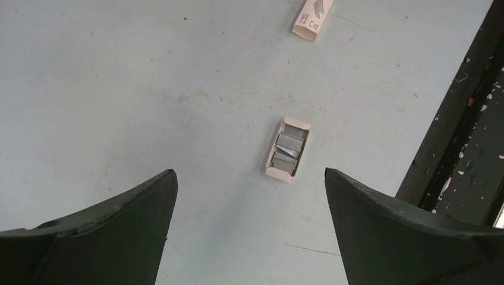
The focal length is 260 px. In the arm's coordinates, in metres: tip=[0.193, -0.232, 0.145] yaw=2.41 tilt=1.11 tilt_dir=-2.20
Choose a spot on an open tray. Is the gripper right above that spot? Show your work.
Open tray: at (271, 171)
Going straight down, the gripper lands at: (276, 185)
Offset right in the image: about -0.004 m
Offset up in the image: about 0.014 m
Image right, in the arm's axes = (cos(yaw), sin(yaw)) = (cos(2.41), sin(2.41)) = (-0.744, 0.668)
Image up, in the arm's axes = (-sin(yaw), cos(yaw)) = (-0.668, -0.744)
Move = offset right * image right + offset up * image up = -0.004 * (-0.744, 0.668) + 0.014 * (-0.668, -0.744) = (-0.006, -0.013) m
Target = tip + move = (0.193, -0.232) + (-0.006, -0.013) = (0.187, -0.245) m
Length of the move = sqrt((-0.006)^2 + (-0.013)^2) = 0.014 m
Lined up (within 0.02 m)? 0.014 < 0.02, so yes
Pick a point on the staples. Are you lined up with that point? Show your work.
Staples: at (289, 146)
Going straight down, the gripper lands at: (276, 185)
Offset right in the image: about 0.016 m
Offset up in the image: about 0.042 m
Image right, in the arm's axes = (cos(yaw), sin(yaw)) = (cos(2.41), sin(2.41)) = (-0.744, 0.668)
Image up, in the arm's axes = (-sin(yaw), cos(yaw)) = (-0.668, -0.744)
Move = offset right * image right + offset up * image up = 0.016 * (-0.744, 0.668) + 0.042 * (-0.668, -0.744) = (-0.040, -0.021) m
Target = tip + move = (0.193, -0.232) + (-0.040, -0.021) = (0.153, -0.253) m
Length of the move = sqrt((-0.040)^2 + (-0.021)^2) = 0.045 m
Lined up (within 0.02 m)? 0.045 >= 0.02, so no
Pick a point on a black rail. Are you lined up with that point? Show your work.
Black rail: at (469, 119)
Going straight down, the gripper lands at: (276, 185)
Offset right in the image: about 0.200 m
Offset up in the image: about 0.064 m
Image right, in the arm's axes = (cos(yaw), sin(yaw)) = (cos(2.41), sin(2.41)) = (-0.744, 0.668)
Image up, in the arm's axes = (-sin(yaw), cos(yaw)) = (-0.668, -0.744)
Move = offset right * image right + offset up * image up = 0.200 * (-0.744, 0.668) + 0.064 * (-0.668, -0.744) = (-0.192, 0.086) m
Target = tip + move = (0.193, -0.232) + (-0.192, 0.086) = (0.001, -0.146) m
Length of the move = sqrt((-0.192)^2 + 0.086^2) = 0.210 m
Lined up (within 0.02 m)? 0.210 >= 0.02, so no
